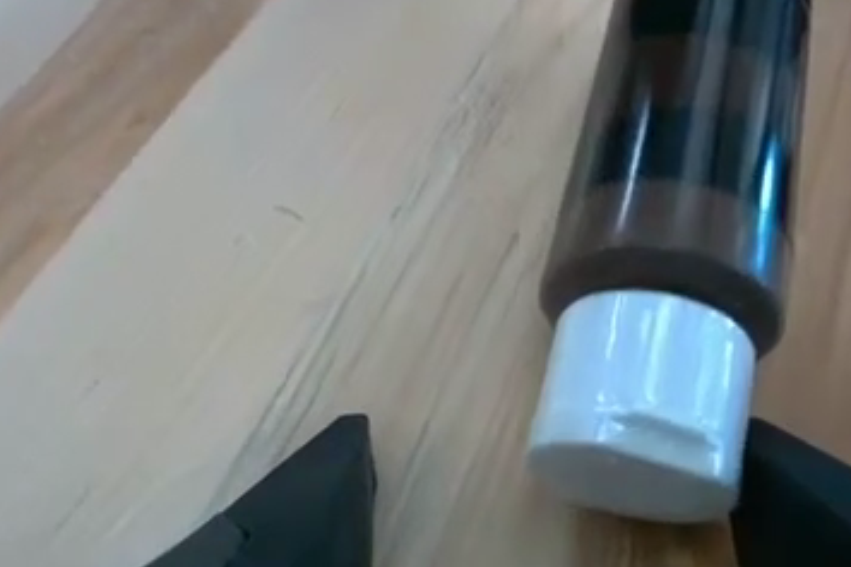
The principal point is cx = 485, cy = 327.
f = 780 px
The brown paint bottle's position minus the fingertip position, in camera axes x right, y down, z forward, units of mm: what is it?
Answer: 15, -47, -7
